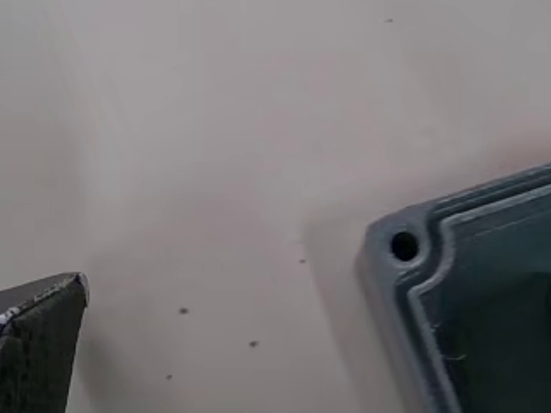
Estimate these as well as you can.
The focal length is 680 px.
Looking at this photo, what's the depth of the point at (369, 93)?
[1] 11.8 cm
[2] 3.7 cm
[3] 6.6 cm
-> [1]
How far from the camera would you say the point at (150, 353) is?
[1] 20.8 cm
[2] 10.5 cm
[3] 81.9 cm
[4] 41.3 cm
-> [2]
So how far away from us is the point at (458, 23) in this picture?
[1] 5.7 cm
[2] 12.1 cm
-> [2]
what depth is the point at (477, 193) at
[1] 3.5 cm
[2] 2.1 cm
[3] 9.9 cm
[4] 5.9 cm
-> [3]
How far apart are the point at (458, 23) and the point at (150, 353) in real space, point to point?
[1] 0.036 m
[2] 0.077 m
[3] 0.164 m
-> [2]
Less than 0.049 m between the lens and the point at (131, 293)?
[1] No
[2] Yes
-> [1]
